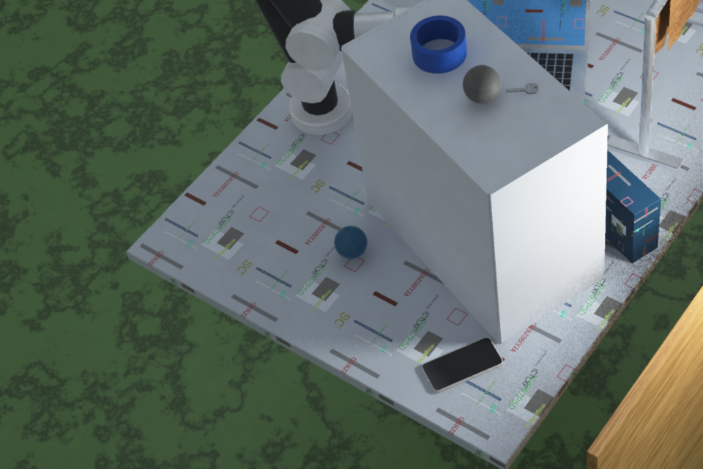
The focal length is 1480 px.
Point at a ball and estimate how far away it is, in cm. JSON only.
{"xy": [350, 242], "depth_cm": 291.4}
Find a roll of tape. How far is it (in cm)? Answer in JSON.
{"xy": [441, 56], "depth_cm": 260.6}
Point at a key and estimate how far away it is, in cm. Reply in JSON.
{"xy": [527, 89], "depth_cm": 258.6}
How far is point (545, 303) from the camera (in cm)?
279.1
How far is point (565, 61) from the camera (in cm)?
321.2
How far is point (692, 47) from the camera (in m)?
3.21
